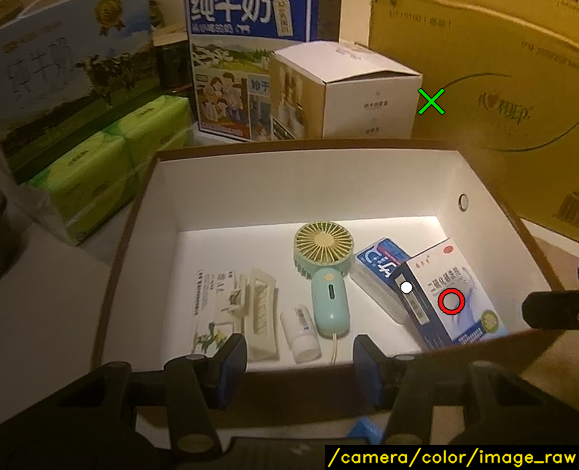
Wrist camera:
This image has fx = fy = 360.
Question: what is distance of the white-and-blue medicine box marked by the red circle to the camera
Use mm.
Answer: Roughly 275 mm

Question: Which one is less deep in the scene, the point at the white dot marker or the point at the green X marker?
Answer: The point at the white dot marker

